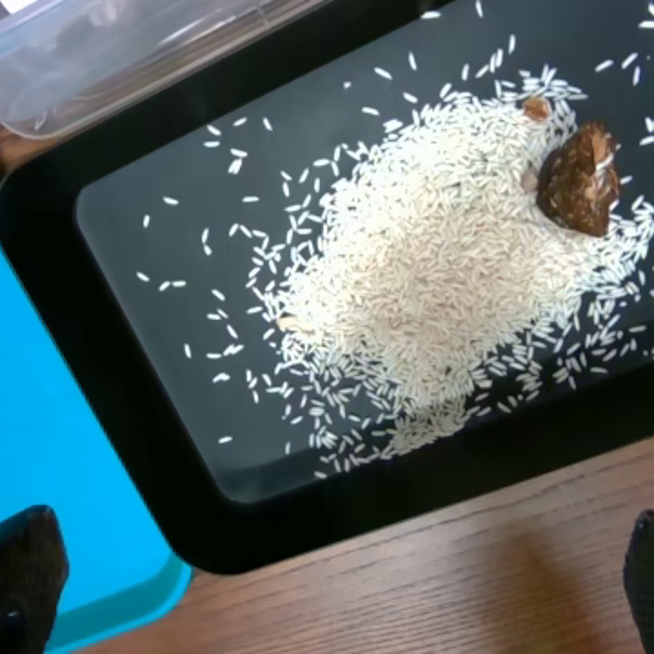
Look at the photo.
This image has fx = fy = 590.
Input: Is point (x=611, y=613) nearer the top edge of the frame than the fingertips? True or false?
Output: false
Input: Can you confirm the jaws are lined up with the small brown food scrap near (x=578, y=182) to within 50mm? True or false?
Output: false
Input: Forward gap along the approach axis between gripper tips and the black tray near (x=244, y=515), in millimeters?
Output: ~147mm
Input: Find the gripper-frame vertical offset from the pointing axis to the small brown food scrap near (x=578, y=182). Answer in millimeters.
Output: up: 31mm
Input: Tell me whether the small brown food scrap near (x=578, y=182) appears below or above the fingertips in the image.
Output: above
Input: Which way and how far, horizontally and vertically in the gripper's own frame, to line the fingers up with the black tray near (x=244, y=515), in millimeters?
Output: left: 48mm and down: 129mm
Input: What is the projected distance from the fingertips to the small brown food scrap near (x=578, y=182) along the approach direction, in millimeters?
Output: ~137mm
